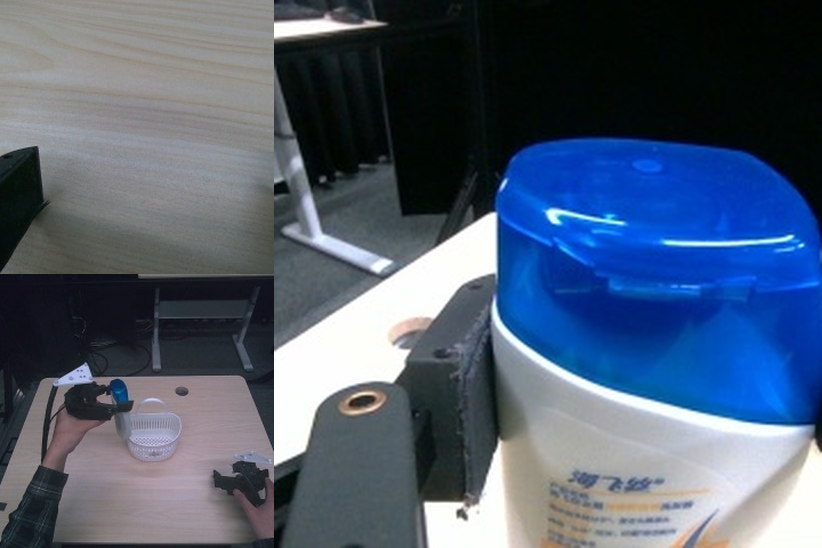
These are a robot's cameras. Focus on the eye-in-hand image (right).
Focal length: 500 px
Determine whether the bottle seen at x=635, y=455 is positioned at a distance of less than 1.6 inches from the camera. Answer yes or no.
No.
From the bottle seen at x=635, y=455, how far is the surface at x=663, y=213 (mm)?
It's about 36 millimeters.
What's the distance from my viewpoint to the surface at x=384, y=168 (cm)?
Maybe 234.4 centimeters.
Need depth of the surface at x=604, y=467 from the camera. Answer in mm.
74 millimeters, roughly.
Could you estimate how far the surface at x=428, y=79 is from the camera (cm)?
The surface at x=428, y=79 sits about 144.1 centimeters away.
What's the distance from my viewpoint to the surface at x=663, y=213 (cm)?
Estimated at 7.1 centimeters.
